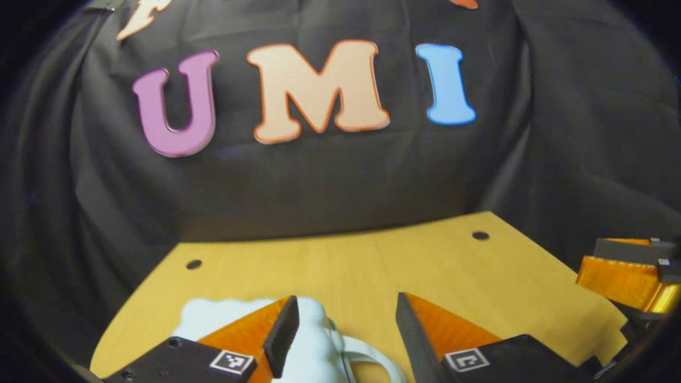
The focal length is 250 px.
Give me the depth of the wooden bench at [393, 267]. Measure in centimeters. A rough figure will do. Tell me briefly.

Close to 52 cm.

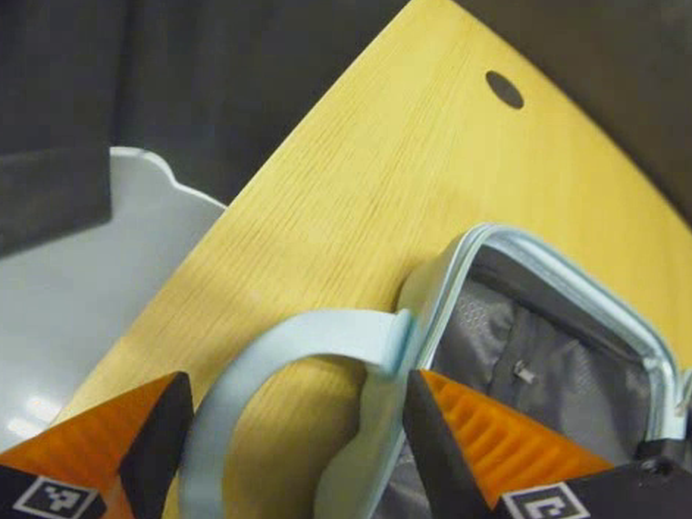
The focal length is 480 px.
Give me the depth of the looped handle at [203, 472]. Measure in centimeters. A rough figure will do. Tell me briefly.

Close to 13 cm.

